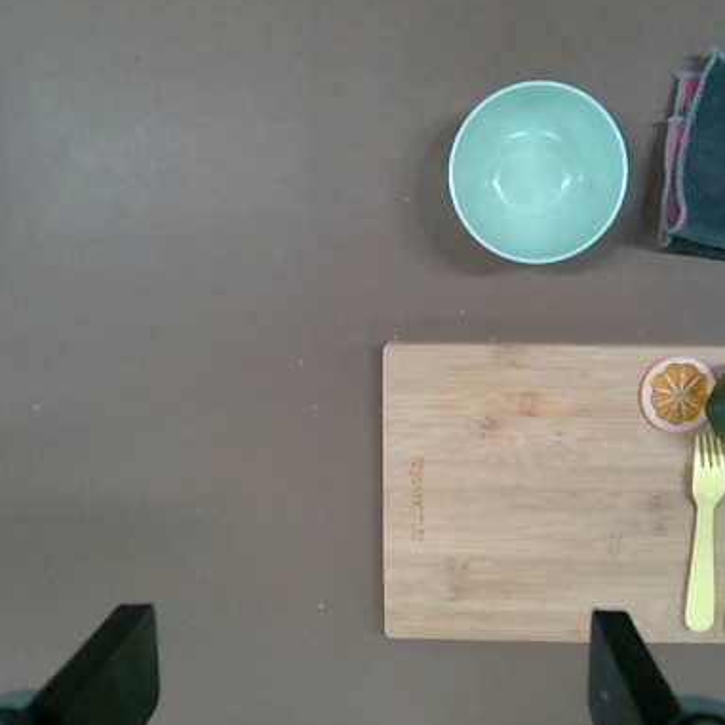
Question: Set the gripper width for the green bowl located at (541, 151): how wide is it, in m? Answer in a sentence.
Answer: The breadth of the green bowl located at (541, 151) is about 0.120 metres.

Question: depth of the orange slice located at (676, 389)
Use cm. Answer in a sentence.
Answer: Along the camera's viewing axis, the orange slice located at (676, 389) is 54.8 centimetres out.

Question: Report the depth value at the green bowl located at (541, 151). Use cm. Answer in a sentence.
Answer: From the lens, the green bowl located at (541, 151) is about 53.0 centimetres away.

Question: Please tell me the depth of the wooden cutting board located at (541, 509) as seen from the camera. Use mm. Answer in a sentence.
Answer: The wooden cutting board located at (541, 509) is at a depth of 571 millimetres.

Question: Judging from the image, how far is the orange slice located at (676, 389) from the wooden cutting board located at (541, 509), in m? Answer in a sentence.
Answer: The orange slice located at (676, 389) and the wooden cutting board located at (541, 509) sit about 0.137 metres from each other.

